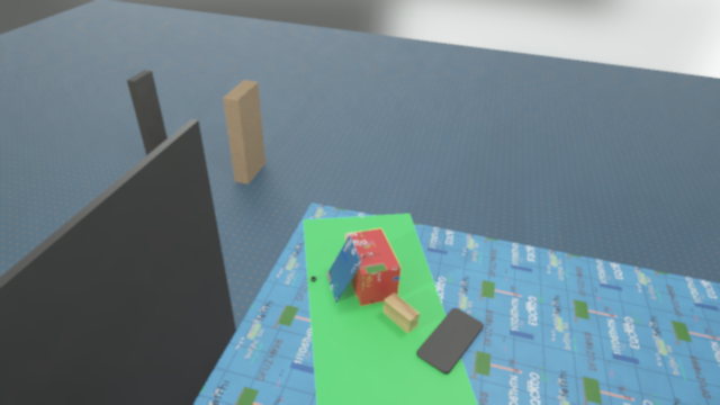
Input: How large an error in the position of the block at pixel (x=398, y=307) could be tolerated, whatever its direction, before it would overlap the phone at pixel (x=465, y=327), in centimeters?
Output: Around 3 cm
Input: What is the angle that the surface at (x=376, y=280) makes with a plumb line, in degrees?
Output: Around 0°
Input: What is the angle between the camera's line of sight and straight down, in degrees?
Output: Around 53°
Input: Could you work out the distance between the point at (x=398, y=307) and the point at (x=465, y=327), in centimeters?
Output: Around 14 cm
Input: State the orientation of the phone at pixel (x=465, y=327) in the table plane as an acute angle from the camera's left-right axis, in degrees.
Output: Around 51°
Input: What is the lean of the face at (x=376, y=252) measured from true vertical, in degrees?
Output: Around 90°
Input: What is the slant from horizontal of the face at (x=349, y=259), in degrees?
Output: Around 65°
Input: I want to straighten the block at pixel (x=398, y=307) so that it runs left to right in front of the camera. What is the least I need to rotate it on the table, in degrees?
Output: Around 48°
